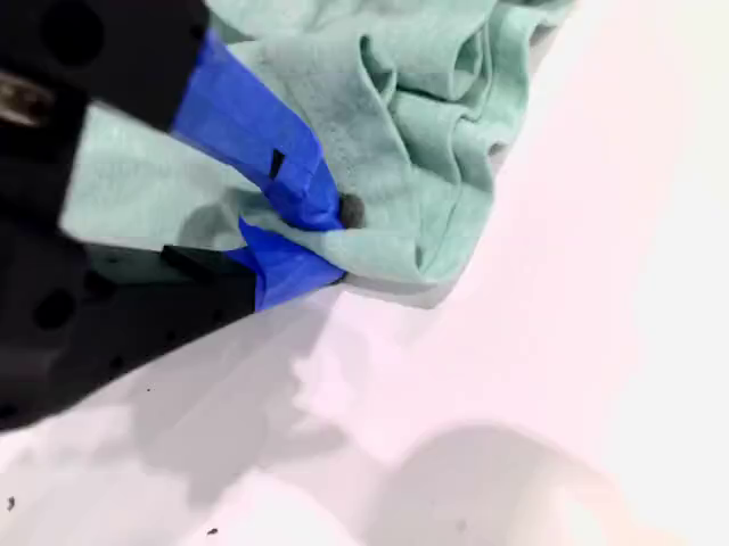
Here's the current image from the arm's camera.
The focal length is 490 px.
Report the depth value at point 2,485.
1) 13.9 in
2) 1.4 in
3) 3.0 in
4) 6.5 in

4

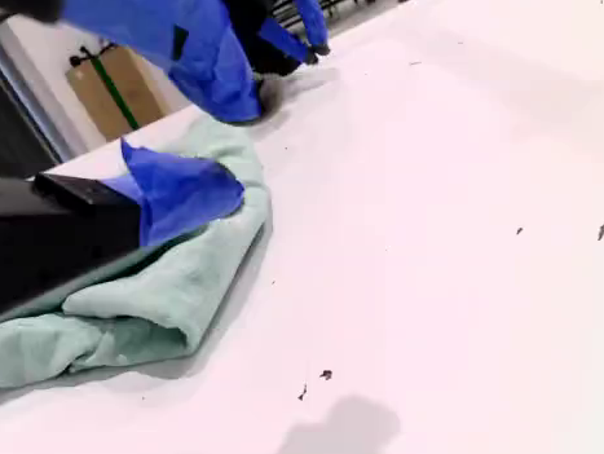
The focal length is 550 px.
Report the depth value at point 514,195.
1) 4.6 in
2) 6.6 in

2

